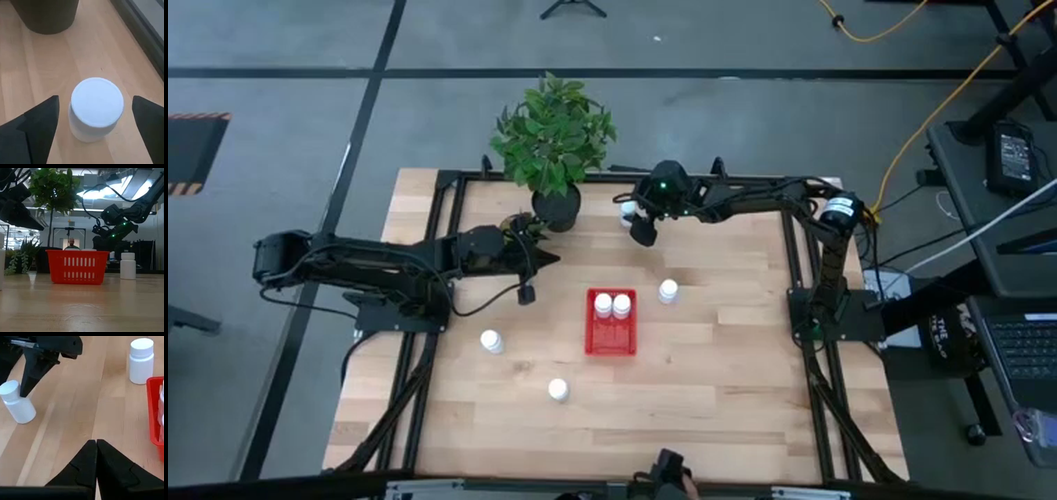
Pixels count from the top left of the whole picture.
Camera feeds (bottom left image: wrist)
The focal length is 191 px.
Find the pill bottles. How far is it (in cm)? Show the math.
Pixel: (141, 360)
Edges: (141, 337), (141, 383)
Size in the image = 383 − 337 = 46 px
Real size ≈ 7.5 cm
Depth = focal length × real size ÷ size in the image = 191 × 7.5 ÷ 46 = 31.1 cm
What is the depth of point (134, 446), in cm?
25.2
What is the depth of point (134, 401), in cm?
31.0
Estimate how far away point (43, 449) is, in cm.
28.1
